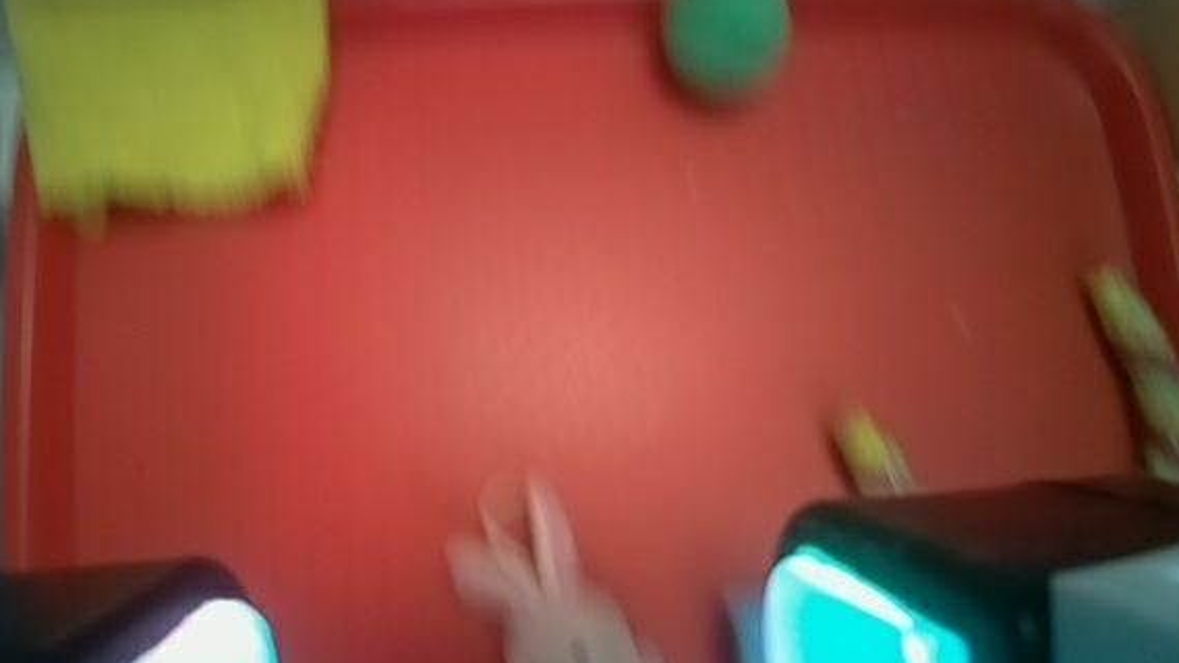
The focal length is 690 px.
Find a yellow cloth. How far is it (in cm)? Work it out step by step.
Location: (164, 63)
Edge pixels: (21, 96), (328, 47)
Apparent size = √((328 − 21)² + (96 − 47)²) = 311 px
Real size ≈ 10.2 cm
Distance from the camera = focal length × real size / apparent size = 690 × 10.2 / 311 = 22.6 cm
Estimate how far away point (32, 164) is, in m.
0.22
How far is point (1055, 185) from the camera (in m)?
0.23
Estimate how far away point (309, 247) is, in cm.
22.8
